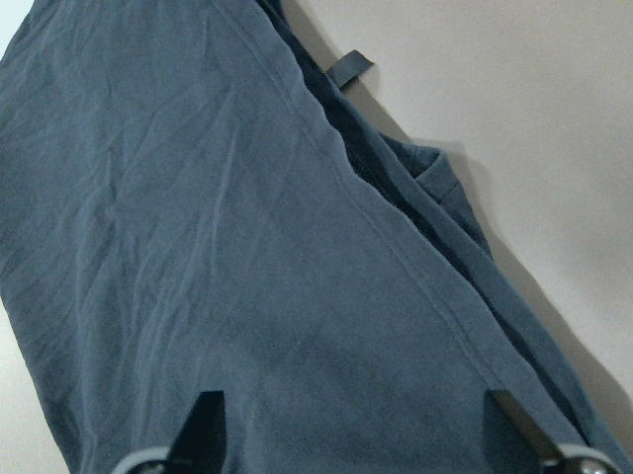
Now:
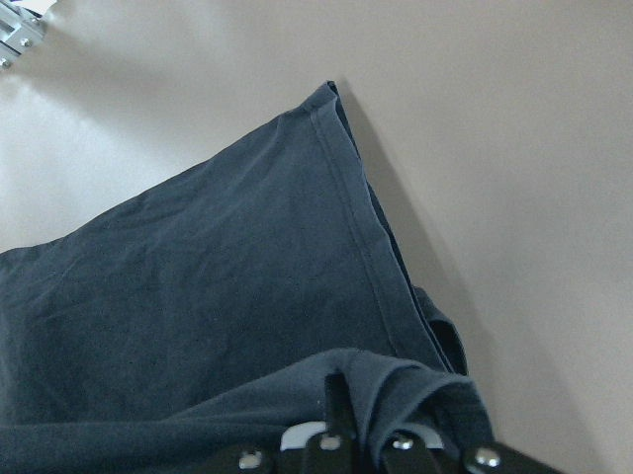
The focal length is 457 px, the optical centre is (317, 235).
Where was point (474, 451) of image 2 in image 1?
on the gripper
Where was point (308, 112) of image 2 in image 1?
out of view
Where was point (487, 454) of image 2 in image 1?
on the gripper
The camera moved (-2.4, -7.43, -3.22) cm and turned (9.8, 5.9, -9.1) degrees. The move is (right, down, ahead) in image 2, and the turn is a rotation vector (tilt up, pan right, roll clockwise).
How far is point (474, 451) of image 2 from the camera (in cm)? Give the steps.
Match in image 1: it moves with the camera, so can't triangulate
Estimated depth ≈ 10.9 cm
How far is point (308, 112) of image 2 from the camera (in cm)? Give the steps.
Match in image 1: out of view, so can't triangulate
Estimated depth ≈ 35.0 cm
